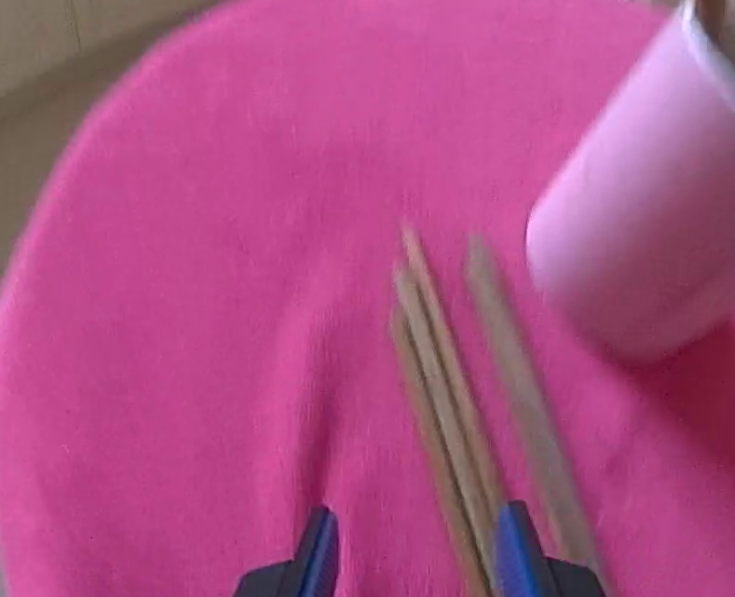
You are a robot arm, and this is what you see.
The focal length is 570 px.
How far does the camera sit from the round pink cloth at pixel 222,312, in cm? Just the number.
17.4
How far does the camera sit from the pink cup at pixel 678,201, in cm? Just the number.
13.8
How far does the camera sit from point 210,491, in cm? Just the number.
14.8
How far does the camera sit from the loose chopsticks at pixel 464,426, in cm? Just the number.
16.9
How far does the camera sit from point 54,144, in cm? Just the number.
103.5
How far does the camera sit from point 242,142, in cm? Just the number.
20.8
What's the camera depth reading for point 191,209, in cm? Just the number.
19.0
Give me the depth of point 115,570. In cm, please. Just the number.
13.2
